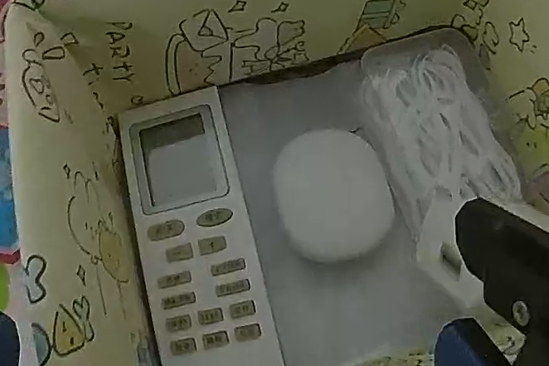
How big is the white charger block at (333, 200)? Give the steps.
Real span ≈ 5.3 cm
Endpoints: (315, 131), (349, 259)
Apparent span = sqrt((349 - 315)^2 + (259 - 131)^2) = 132 px
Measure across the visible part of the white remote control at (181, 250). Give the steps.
Real span ≈ 4.3 cm
Endpoints: (140, 261), (252, 234)
Apparent span = sqrt((252 - 140)^2 + (261 - 234)^2) = 115 px
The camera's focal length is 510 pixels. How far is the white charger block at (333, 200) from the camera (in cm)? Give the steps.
Distance = focal length * real span / apparent span = 510 * 5.3 / 132 = 20.5 cm
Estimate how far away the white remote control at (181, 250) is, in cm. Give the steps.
Distance = focal length * real span / apparent span = 510 * 4.3 / 115 = 19.1 cm
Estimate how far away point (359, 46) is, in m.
0.214
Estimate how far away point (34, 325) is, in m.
0.114
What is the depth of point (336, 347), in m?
0.187
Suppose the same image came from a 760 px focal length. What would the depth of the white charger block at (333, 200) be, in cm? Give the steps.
Distance = focal length * real span / apparent span = 760 * 5.3 / 132 = 30.5 cm
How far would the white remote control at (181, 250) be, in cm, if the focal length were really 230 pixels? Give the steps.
Distance = focal length * real span / apparent span = 230 * 4.3 / 115 = 8.6 cm
